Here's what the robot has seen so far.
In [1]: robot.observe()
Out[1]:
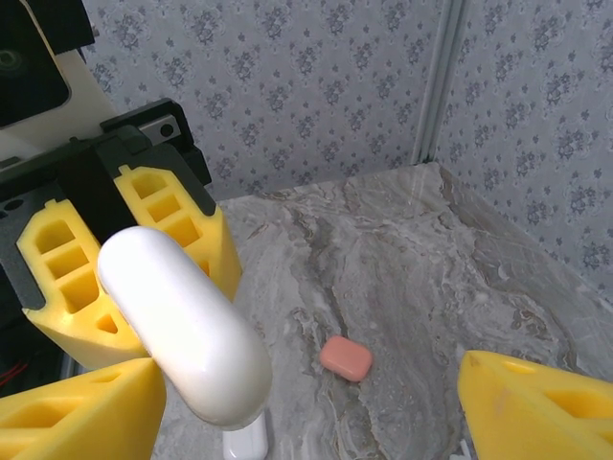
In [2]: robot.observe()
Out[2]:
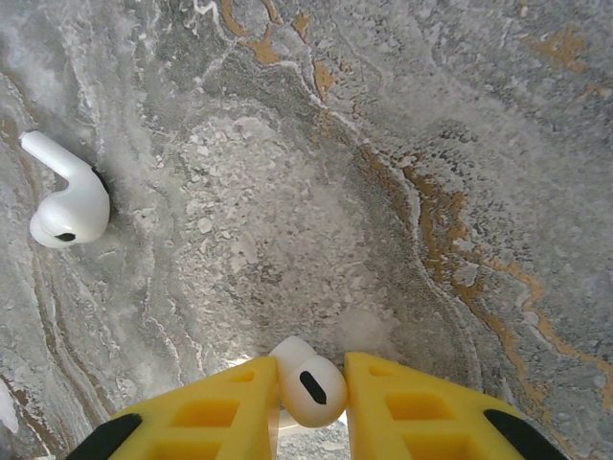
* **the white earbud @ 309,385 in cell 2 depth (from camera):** 8.3 cm
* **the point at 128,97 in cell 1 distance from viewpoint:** 62.3 cm
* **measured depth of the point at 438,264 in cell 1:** 59.3 cm
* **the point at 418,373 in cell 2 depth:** 7.8 cm
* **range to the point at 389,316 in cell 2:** 9.1 cm
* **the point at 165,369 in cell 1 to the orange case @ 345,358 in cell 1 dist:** 38.4 cm
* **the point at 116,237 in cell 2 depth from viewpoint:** 10.4 cm
